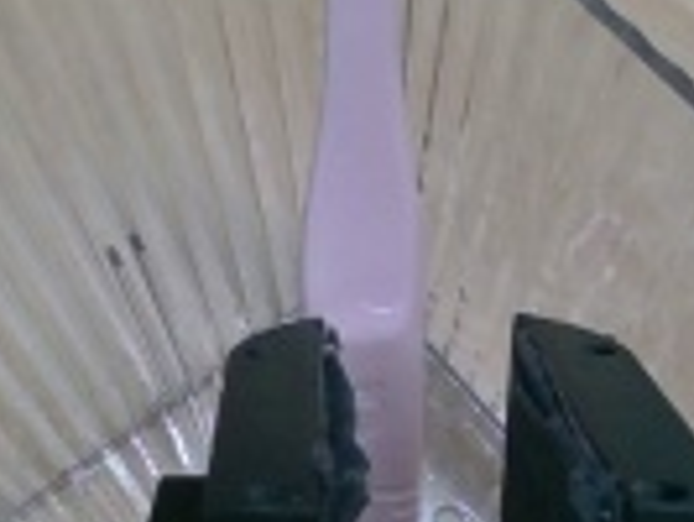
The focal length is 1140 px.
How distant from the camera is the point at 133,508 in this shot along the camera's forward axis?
0.180 meters

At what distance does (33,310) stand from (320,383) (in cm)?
6.8

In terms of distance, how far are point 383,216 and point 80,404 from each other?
0.091 meters

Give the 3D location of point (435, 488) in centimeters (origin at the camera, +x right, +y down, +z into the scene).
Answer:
(1.4, 3.7, 18.2)

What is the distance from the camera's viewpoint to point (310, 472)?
3.00 inches

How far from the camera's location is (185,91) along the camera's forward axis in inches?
5.33

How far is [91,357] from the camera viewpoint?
162 millimetres

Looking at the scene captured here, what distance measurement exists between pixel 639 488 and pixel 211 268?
0.339ft

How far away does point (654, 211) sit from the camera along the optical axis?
8.14 inches

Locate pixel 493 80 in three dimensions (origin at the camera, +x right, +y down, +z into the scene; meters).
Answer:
(0.028, -0.034, 0.220)

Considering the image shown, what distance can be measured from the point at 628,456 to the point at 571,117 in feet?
0.479

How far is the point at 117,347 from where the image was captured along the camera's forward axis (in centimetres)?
16.4

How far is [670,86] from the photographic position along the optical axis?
0.219 meters

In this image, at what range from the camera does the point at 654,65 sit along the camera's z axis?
22.1 centimetres

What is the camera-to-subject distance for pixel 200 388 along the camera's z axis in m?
0.188

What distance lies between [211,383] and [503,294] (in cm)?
5.3

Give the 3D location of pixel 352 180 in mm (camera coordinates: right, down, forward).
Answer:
(0, -6, 93)
